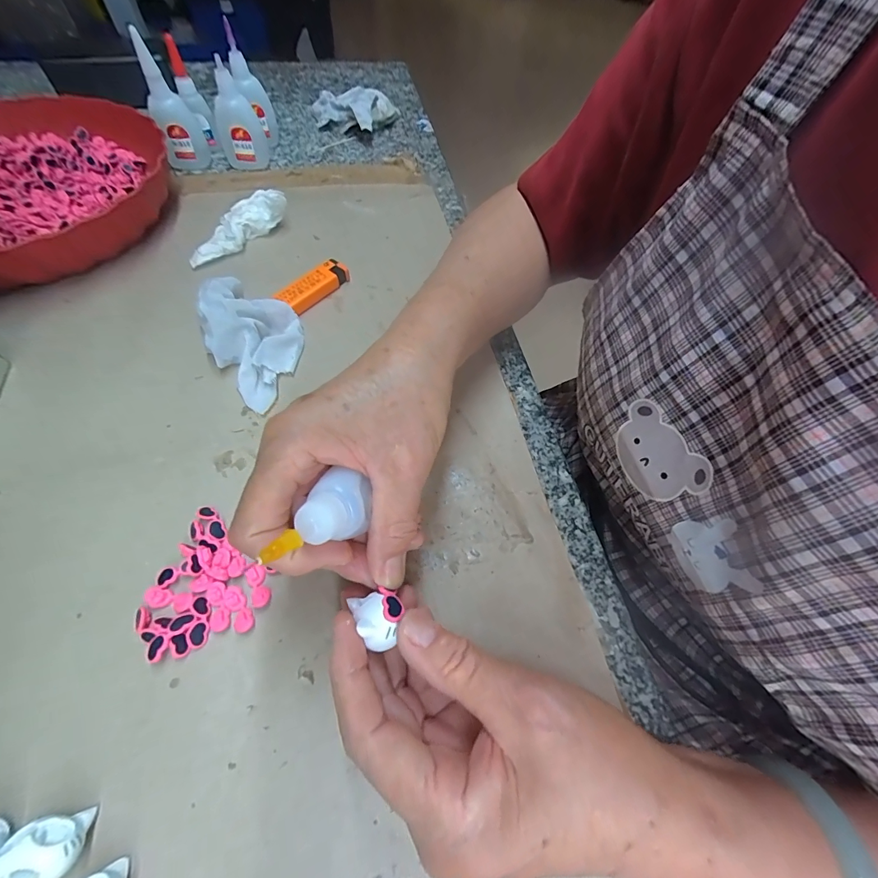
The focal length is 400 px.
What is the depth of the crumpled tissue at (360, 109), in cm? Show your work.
Opposite edges: (311, 110), (399, 110)
Actual size ≈ 10.7 cm
Apparent size = 399 - 311 = 88 px
Distance from the camera = focal length · actual size / apparent size = 400 · 10.7 / 88 = 48.6 cm
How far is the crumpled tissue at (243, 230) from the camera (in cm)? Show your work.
Opposite edges: (190, 261), (286, 201)
Actual size ≈ 9.8 cm
Apparent size = √((286 - 190)² + (261 - 201)²) = 113 px
Distance from the camera = focal length · actual size / apparent size = 400 · 9.8 / 113 = 34.7 cm
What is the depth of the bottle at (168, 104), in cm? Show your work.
Opposite edges: (130, 24), (194, 172)
Actual size ≈ 15.5 cm
Apparent size = √((194 - 130)² + (172 - 24)²) = 161 px
Distance from the camera = focal length · actual size / apparent size = 400 · 15.5 / 161 = 38.5 cm
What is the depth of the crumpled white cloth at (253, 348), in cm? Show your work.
Opposite edges: (212, 278), (263, 414)
Actual size ≈ 10.3 cm
Apparent size = √((263 - 212)² + (414 - 278)²) = 145 px
Distance from the camera = focal length · actual size / apparent size = 400 · 10.3 / 145 = 28.4 cm
